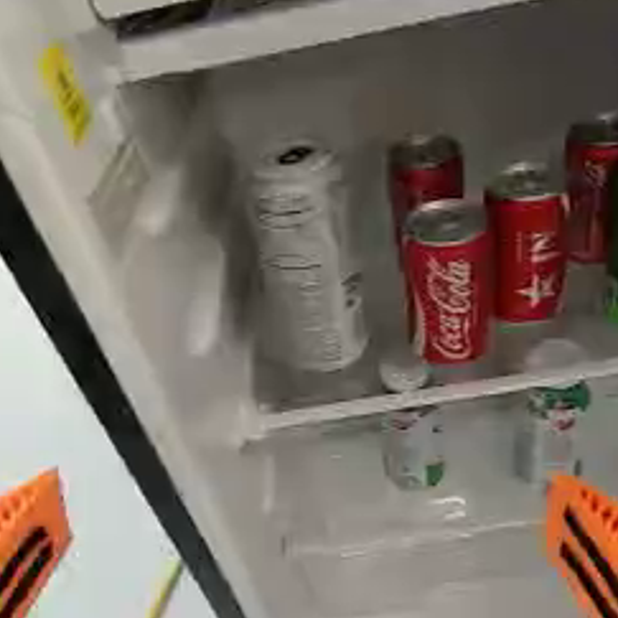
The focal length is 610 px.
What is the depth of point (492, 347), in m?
0.450
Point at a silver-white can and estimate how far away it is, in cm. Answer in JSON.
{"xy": [296, 181], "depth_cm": 35.5}
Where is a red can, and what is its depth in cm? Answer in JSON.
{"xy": [522, 199], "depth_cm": 39.0}
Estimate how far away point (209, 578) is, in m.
0.410
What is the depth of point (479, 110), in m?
0.571
